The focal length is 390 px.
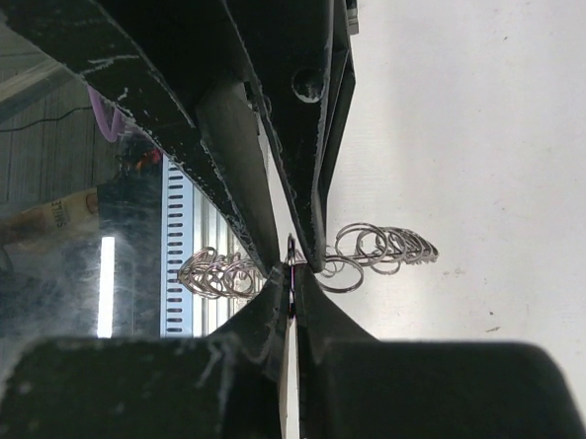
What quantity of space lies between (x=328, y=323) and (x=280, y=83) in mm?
56

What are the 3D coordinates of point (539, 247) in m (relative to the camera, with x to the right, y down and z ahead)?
(0.257, 0.029, 0.396)

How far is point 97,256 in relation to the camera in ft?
1.496

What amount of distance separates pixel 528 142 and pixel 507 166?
3.5cm

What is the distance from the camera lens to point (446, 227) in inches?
16.13

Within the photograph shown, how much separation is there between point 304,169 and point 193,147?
0.032 metres

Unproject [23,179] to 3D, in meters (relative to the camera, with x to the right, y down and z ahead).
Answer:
(-0.342, -0.051, 0.486)

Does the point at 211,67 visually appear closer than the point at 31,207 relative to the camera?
Yes

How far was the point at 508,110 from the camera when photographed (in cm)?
41.7

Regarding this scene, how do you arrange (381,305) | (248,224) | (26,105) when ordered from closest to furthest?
(248,224) → (381,305) → (26,105)

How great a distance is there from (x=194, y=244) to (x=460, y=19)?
1.310ft

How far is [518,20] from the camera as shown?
42.7 centimetres

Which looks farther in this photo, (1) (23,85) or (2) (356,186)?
(1) (23,85)

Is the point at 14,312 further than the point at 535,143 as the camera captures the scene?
Yes

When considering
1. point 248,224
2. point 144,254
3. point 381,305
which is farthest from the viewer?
point 144,254

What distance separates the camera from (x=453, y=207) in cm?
41.2

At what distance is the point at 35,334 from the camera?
1.487ft

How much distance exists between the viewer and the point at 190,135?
103mm

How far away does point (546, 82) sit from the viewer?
415 mm

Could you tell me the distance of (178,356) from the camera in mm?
33

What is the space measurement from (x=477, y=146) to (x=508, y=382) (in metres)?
0.436

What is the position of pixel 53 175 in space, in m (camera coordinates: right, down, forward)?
(-0.299, -0.056, 0.480)

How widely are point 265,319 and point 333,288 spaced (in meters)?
0.334
